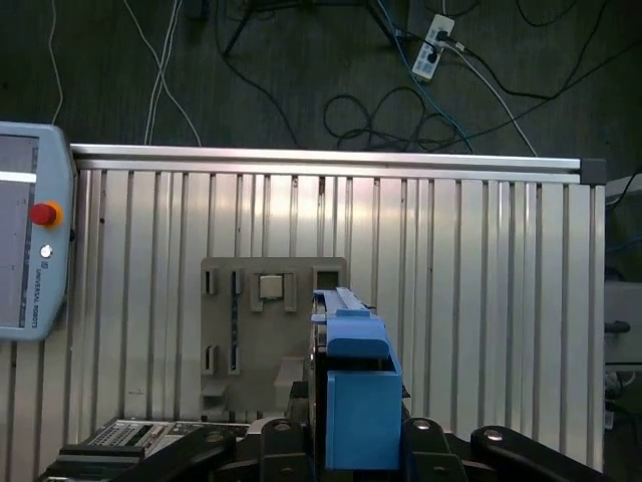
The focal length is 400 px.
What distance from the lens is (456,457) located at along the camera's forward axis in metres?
0.094

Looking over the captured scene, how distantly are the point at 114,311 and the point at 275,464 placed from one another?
1.840ft

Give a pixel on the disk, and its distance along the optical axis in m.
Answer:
(355, 402), 0.108 m

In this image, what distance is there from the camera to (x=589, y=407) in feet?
1.880

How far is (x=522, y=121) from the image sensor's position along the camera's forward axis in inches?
56.89

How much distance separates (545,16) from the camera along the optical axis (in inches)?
57.10

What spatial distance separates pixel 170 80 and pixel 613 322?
1.591 metres

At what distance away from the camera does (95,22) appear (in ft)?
4.774

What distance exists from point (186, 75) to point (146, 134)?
0.256m

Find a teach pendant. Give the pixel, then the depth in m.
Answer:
(25, 242), 0.539 m

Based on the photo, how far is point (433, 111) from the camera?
1.441m

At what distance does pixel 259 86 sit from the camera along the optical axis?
1.440 m

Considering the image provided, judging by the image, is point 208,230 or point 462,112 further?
point 462,112

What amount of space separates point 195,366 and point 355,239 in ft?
0.966

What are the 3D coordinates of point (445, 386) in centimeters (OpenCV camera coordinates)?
(18.4, 20.3, 57.3)

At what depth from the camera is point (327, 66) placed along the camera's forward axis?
1.441 metres

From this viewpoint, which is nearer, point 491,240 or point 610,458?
point 491,240

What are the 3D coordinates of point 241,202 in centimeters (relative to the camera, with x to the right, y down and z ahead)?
(-11.3, -6.3, 58.2)

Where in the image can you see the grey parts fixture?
[271, 332]
